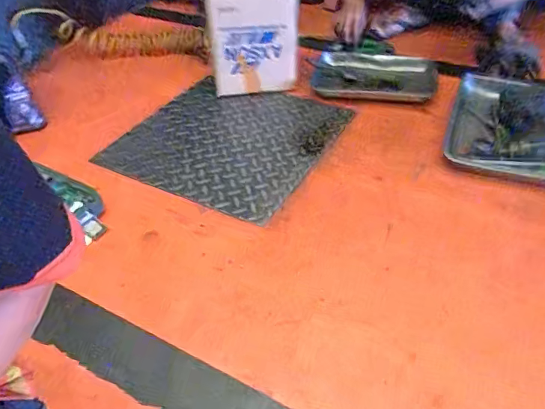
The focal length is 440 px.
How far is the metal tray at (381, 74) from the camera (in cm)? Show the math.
Edges: (311, 73), (438, 81)
Real size ≈ 37.1 cm
Size in pixels = √((438 − 311)² + (81 − 73)²) = 127 px
Depth = focal length × real size ÷ size in pixels = 440 × 37.1 ÷ 127 = 128.5 cm
